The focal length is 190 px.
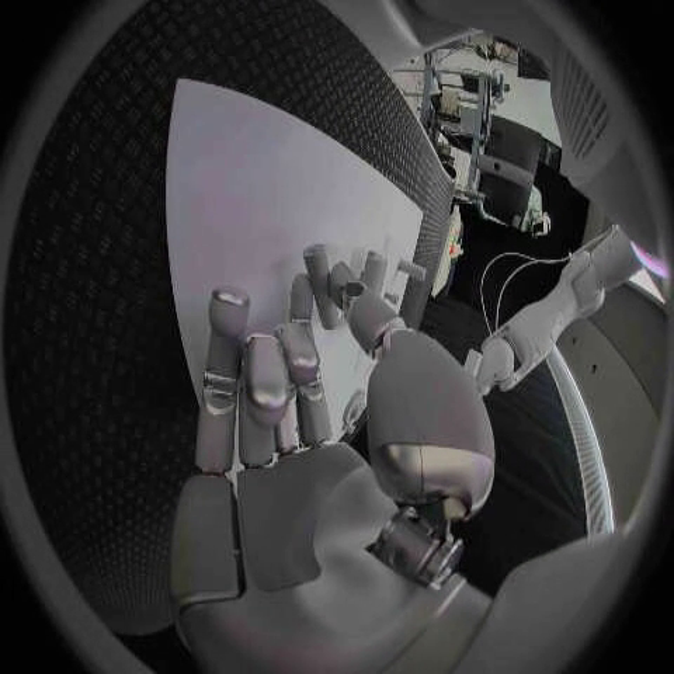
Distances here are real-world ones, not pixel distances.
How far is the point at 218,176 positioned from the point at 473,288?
2.767m

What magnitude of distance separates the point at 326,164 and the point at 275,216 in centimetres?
5.2

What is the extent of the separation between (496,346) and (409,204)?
0.325 meters

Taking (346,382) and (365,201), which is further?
(346,382)

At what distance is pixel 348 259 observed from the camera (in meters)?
0.174

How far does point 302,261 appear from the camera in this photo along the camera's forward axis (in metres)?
0.132

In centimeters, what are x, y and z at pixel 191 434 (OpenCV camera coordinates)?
(-10.2, 5.7, 10.6)

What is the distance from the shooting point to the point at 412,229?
0.943ft

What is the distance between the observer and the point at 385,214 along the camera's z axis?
0.654 feet

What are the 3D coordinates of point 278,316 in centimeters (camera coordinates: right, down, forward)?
(-3.9, -1.1, 13.3)

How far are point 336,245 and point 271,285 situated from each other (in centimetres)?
6.6

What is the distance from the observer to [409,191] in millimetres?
237

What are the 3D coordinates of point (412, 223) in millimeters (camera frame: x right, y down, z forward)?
(135, -152, 280)

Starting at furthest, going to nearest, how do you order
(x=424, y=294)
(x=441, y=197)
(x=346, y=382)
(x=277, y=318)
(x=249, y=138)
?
(x=424, y=294), (x=441, y=197), (x=346, y=382), (x=277, y=318), (x=249, y=138)

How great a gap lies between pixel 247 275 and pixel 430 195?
1.308 feet

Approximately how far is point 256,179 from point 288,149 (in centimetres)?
2.7

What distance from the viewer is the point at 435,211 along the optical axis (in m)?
0.391

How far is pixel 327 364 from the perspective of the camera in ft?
0.700

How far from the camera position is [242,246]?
93mm

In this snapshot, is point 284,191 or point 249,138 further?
point 284,191

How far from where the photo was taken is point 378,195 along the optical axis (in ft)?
0.574

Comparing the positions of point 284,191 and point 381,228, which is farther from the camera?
point 381,228

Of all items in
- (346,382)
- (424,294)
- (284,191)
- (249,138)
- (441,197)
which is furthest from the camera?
(424,294)
